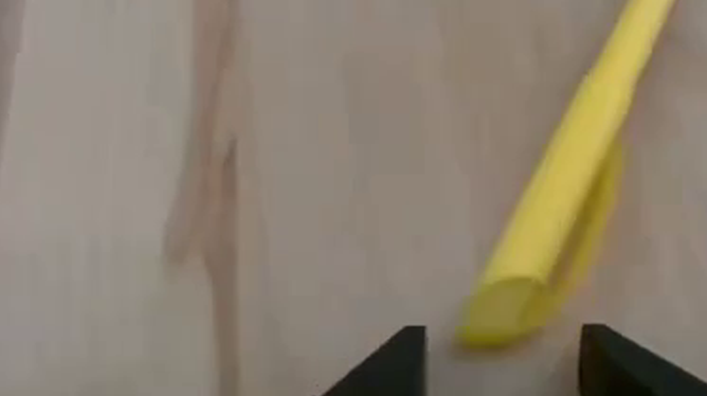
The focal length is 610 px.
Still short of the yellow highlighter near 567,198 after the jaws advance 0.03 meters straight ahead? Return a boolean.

False

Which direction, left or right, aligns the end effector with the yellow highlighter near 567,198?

Right

